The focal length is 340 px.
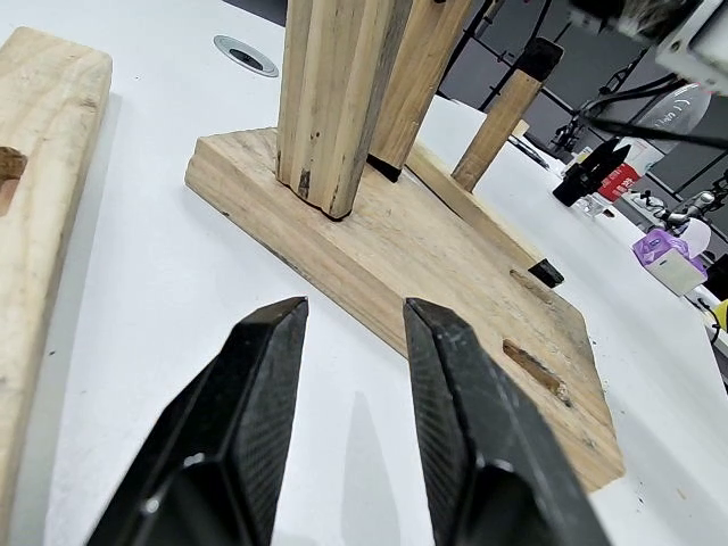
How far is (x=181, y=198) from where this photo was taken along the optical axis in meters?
0.173

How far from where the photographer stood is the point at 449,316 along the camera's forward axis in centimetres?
8.0

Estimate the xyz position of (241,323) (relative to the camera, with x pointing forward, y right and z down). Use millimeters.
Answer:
(75, -27, 7)

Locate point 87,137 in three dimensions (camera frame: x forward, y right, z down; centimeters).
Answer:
(13.5, -10.9, -6.1)

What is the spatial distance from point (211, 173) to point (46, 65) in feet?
0.266

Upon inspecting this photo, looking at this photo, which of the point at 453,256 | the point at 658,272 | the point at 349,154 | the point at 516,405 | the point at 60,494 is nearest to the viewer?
the point at 516,405

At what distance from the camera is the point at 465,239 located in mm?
257

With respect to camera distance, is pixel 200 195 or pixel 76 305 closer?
pixel 76 305

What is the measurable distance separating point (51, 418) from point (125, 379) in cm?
2.0

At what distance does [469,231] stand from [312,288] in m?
0.154

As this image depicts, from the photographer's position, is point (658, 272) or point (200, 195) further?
point (658, 272)

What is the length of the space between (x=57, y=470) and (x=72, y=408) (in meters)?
0.017

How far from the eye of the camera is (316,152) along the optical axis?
15.9 centimetres

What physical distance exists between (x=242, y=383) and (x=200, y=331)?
0.085 m

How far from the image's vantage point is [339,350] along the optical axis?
0.522ft

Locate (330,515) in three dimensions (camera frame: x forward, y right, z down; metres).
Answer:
(0.114, -0.011, 0.074)

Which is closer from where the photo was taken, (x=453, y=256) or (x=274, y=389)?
(x=274, y=389)

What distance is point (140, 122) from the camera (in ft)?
0.639

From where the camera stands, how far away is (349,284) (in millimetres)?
169

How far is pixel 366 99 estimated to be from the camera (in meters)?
0.143

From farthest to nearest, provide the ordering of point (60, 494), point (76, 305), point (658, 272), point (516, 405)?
point (658, 272) → point (76, 305) → point (60, 494) → point (516, 405)

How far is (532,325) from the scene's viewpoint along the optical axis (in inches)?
8.34

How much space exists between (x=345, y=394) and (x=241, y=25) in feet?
1.430
